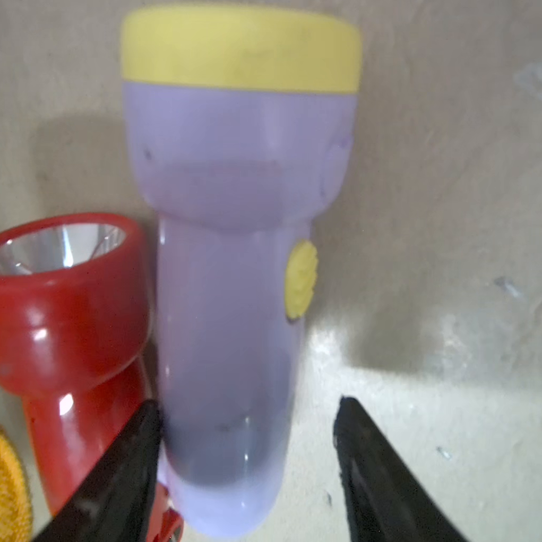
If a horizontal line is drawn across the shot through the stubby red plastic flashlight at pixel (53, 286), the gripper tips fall below it.
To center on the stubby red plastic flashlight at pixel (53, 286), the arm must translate left.
